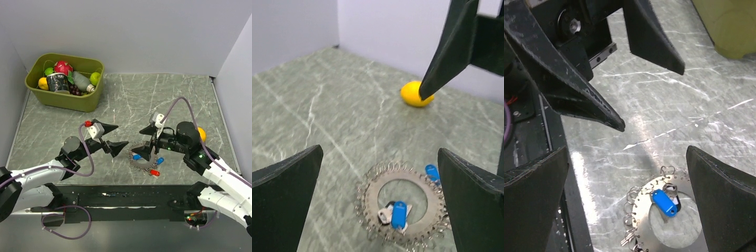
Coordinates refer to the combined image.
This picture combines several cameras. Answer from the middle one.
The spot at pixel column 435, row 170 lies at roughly 40.3 centimeters from the camera.
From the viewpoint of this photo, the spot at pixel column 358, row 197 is 35.3 centimeters away.
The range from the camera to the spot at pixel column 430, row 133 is 48.8 centimeters.
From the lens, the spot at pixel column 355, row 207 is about 33.8 centimeters away.
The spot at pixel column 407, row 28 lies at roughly 69.1 centimeters from the camera.
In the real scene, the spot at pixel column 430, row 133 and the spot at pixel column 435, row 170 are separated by 11.1 centimeters, point to point.
